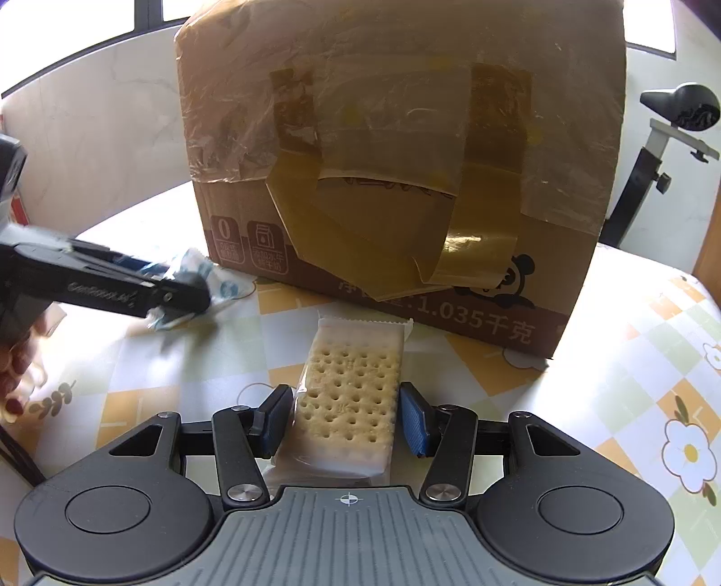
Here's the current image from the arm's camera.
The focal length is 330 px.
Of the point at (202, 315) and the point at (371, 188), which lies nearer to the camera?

point at (371, 188)

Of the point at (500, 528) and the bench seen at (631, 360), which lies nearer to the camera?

point at (500, 528)

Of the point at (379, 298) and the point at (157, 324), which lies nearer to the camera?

point at (379, 298)

